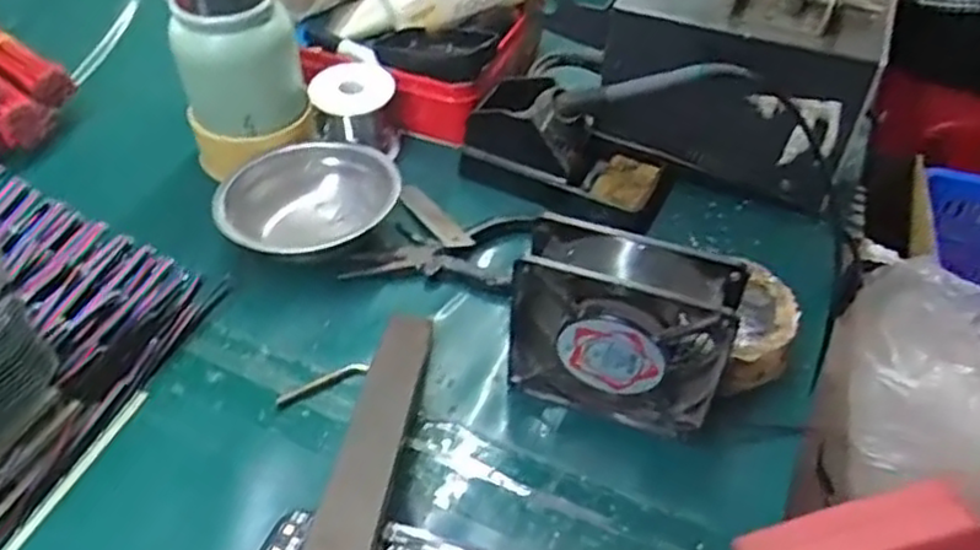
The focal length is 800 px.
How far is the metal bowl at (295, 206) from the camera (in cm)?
58.5
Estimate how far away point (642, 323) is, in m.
0.45
